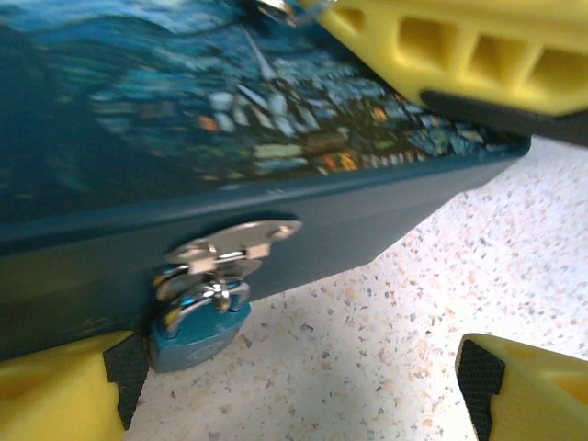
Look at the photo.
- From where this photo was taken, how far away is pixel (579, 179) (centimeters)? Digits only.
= 25.1
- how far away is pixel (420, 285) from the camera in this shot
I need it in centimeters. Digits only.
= 15.1
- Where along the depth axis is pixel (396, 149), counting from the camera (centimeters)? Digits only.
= 6.7
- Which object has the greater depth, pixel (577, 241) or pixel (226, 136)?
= pixel (577, 241)
